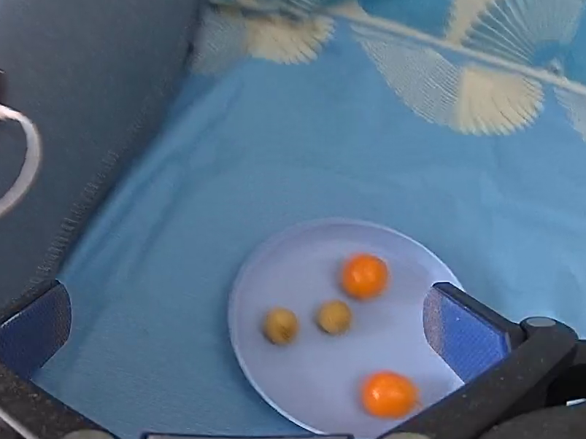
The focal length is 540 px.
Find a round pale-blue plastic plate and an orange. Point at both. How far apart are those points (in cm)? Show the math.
Round pale-blue plastic plate: pixel (311, 381), depth: about 37.9 cm
Orange: pixel (365, 272), depth: about 42.5 cm
Offset across the image: about 8.7 cm
Depth offset = 42.5 - 37.9 = 4.6 cm
Straight-line distance = sqrt(offset across the image^2 + depth offset^2) = sqrt(8.7^2 + 4.6^2) = 9.8 cm
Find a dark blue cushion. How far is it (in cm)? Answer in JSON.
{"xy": [89, 18], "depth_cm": 45.7}
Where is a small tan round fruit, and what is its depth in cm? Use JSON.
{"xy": [279, 324], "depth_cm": 39.3}
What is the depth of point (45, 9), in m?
0.437
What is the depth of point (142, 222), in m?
0.475
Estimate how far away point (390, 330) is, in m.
0.411
